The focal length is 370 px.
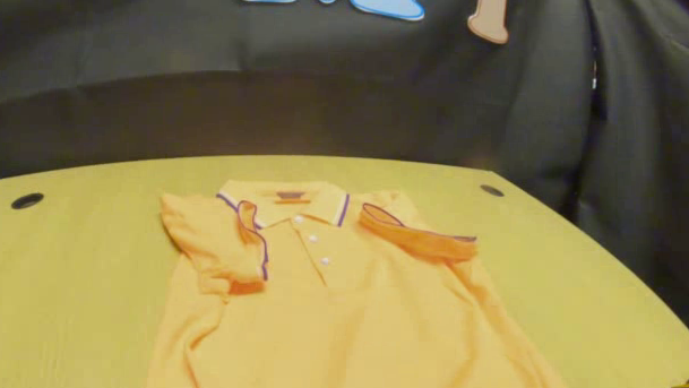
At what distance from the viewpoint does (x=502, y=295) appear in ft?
1.224

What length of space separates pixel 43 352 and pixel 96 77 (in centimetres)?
59.4

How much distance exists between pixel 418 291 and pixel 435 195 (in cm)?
34.3

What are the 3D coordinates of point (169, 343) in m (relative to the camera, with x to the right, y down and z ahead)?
(-0.127, 0.120, 0.218)

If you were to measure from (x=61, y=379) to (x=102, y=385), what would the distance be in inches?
1.39

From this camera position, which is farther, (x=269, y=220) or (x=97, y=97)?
(x=97, y=97)

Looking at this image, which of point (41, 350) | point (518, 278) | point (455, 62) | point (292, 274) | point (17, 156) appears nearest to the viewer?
point (41, 350)

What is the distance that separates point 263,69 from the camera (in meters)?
0.663

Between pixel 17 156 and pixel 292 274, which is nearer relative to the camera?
pixel 292 274

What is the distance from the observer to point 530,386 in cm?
23.6

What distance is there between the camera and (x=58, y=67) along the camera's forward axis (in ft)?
1.662

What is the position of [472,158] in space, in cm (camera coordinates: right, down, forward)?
(34.0, -12.1, 93.0)

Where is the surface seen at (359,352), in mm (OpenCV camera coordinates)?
(15, 133, 249)

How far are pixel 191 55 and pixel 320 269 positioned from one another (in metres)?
0.535

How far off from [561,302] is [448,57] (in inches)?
25.62

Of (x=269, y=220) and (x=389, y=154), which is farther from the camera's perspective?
(x=389, y=154)

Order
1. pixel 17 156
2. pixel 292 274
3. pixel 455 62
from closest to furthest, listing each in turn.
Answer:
pixel 292 274, pixel 17 156, pixel 455 62

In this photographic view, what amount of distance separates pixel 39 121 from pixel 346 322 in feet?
2.331

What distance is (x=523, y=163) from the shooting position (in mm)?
944

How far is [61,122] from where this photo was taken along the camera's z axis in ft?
1.790

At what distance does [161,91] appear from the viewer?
60.7 cm

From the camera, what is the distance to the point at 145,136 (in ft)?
2.051

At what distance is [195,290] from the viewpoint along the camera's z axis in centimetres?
28.0
